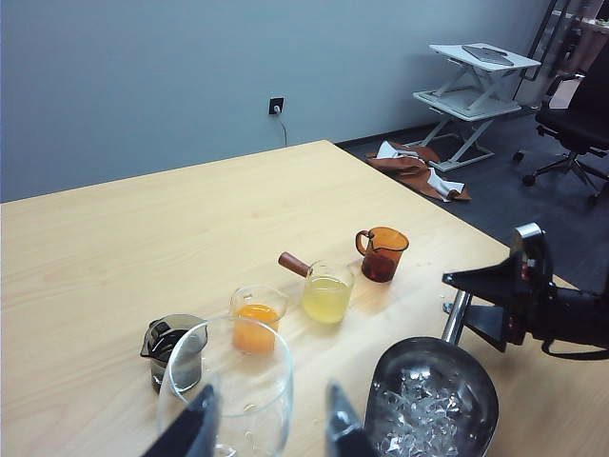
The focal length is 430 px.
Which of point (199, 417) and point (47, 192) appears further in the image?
point (47, 192)

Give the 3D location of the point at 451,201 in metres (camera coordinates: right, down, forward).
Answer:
(0.842, -0.172, 2.623)

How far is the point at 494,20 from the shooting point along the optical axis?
3.321 metres

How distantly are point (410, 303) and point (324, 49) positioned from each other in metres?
2.115

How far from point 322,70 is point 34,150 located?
59.61 inches

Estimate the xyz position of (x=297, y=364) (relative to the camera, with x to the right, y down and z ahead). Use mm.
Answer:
(-17, 151, 485)

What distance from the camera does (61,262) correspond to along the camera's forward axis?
55.1 cm

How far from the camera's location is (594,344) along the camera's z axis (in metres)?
0.437

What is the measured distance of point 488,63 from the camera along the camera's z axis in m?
2.733

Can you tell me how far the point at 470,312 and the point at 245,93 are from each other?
1.935 metres

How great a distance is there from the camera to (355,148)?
307.5cm

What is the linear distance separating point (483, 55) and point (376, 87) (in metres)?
0.748

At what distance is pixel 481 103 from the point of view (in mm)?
3040

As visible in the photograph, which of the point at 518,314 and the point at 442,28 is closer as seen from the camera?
the point at 518,314

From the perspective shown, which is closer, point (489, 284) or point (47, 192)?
point (489, 284)

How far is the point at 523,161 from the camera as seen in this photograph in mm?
3404

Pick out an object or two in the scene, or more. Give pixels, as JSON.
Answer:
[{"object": "goblet", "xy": [229, 386]}, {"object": "amber beaker", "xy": [381, 251]}]

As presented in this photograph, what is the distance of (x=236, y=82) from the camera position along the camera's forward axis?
2.133m
